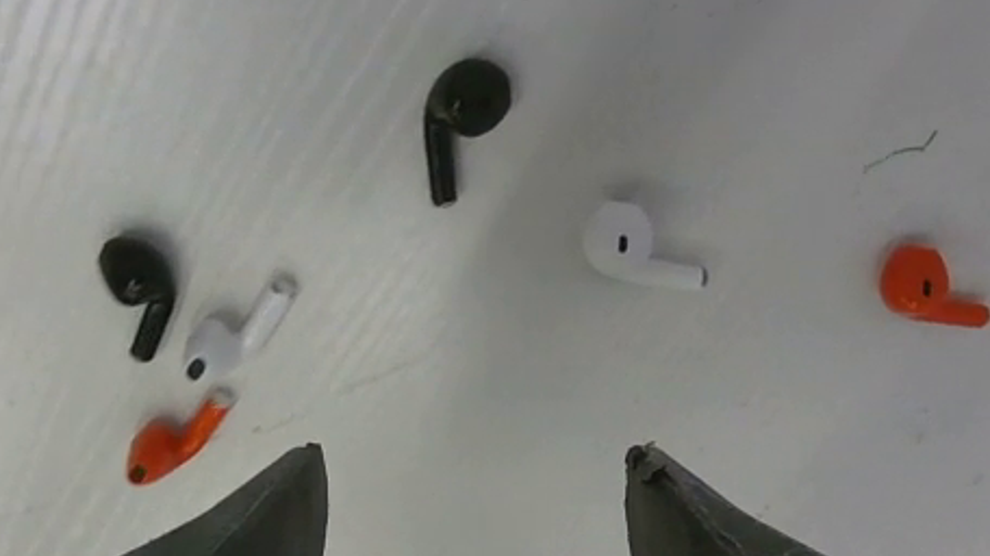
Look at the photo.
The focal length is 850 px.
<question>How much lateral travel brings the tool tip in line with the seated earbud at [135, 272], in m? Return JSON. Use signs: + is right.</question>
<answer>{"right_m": -0.077}</answer>
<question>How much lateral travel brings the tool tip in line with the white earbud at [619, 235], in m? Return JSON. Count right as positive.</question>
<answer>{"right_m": 0.032}</answer>
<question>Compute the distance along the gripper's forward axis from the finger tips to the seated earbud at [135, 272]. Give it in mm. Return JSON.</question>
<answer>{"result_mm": 56}</answer>
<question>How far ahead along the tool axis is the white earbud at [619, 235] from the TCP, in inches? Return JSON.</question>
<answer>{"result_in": 2.4}</answer>
